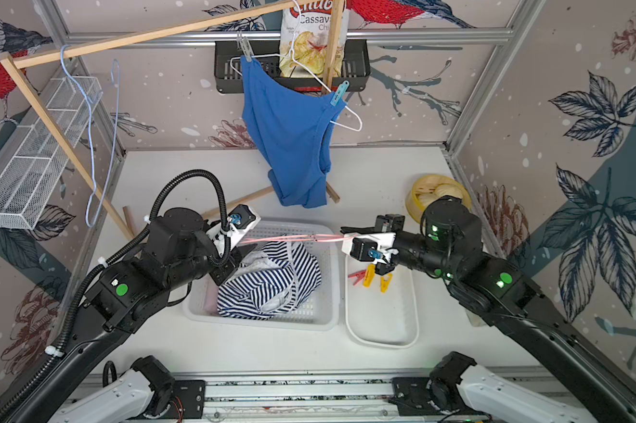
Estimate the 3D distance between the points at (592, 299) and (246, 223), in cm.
78.8
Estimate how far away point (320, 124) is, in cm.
79.1
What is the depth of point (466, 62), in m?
1.067
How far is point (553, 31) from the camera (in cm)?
83.4
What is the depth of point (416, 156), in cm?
124.5
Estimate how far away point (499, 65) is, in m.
1.001
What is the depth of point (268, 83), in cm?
83.0
